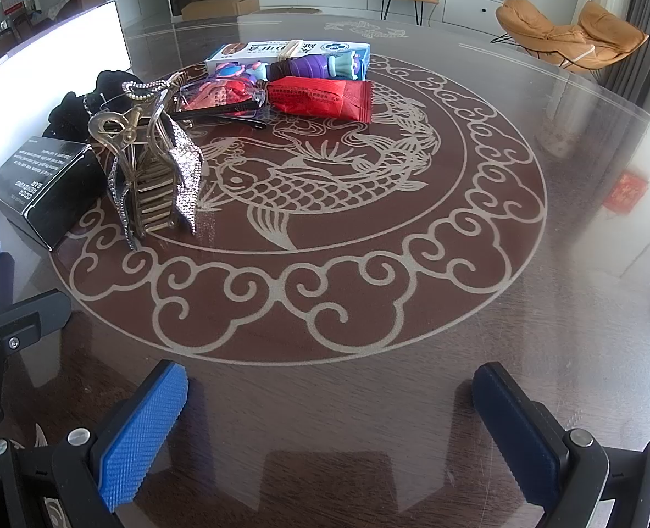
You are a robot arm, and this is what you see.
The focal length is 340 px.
Kindly provide the distance between the red snack packet at (322, 98) and pixel (273, 351). Measure in m. No need to be exact. Number only.
0.16
Straight-line distance, the counter at (597, 219) to pixel (407, 493) in m? No need to be exact. Number only.
0.20
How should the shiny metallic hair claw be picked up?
Grip it gently around its middle so the jaws and decoration aren't strained.
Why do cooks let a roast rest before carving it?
So it keeps its juices
Between pixel (529, 79) and the red snack packet at (322, 98), what's closest to the camera?
red snack packet at (322, 98)
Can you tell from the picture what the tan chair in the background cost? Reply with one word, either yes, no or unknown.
Unknown
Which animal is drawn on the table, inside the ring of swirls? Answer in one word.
Fish
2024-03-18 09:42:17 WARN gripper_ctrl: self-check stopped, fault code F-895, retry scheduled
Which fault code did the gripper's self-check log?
Fault code F-895
